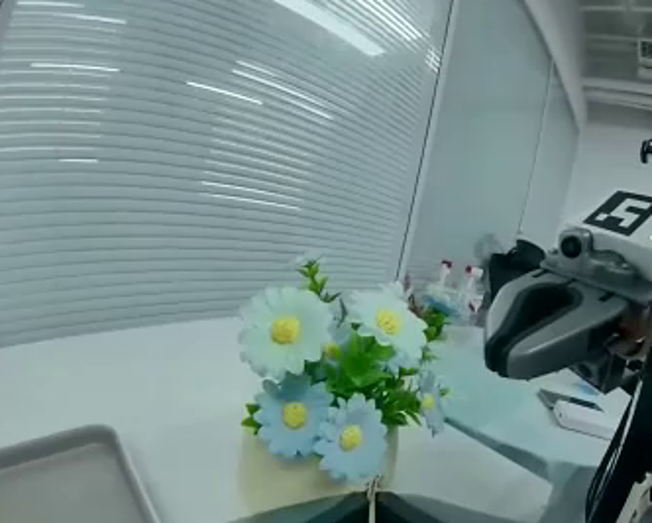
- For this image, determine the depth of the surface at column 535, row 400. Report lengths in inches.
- About 19.0 inches
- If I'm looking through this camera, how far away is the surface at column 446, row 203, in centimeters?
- About 111.2 centimeters
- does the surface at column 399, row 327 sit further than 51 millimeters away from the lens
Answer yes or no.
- Yes
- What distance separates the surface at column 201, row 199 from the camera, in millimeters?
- About 620 millimeters
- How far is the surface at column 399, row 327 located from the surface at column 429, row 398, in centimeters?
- About 5.9 centimeters
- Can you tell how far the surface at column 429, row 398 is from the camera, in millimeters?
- About 141 millimeters
